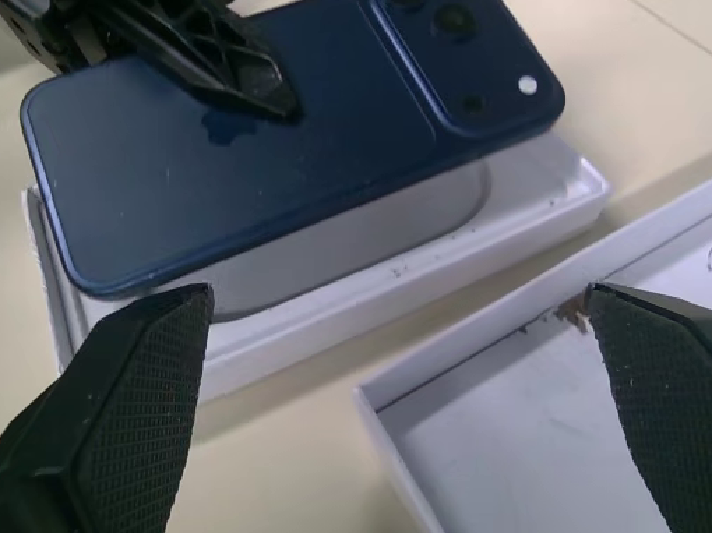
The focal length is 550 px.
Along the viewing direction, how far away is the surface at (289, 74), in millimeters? 177 millimeters.
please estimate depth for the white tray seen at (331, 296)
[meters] 0.190 meters.
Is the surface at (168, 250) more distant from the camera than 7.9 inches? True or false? False.
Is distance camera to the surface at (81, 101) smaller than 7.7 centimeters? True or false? False.
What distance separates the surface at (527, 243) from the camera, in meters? 0.200 meters.
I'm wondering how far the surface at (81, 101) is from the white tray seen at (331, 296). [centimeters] 10.0 centimeters.
